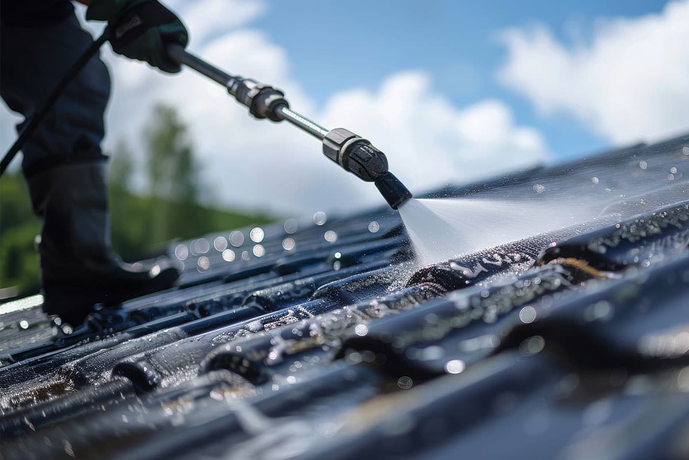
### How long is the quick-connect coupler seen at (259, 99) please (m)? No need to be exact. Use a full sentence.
Judging from the image, the quick-connect coupler seen at (259, 99) is about 0.1 metres long.

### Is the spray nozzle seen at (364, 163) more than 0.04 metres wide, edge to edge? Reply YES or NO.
YES

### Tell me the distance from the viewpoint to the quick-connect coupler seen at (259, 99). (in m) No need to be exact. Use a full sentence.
The quick-connect coupler seen at (259, 99) appears at a camera distance of 1.4 metres.

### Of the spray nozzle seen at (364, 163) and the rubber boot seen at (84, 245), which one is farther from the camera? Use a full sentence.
Of the two, the rubber boot seen at (84, 245) and the spray nozzle seen at (364, 163), the farther is the rubber boot.

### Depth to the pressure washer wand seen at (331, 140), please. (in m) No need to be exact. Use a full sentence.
From where the picture was taken, the pressure washer wand seen at (331, 140) is about 1.2 metres away.

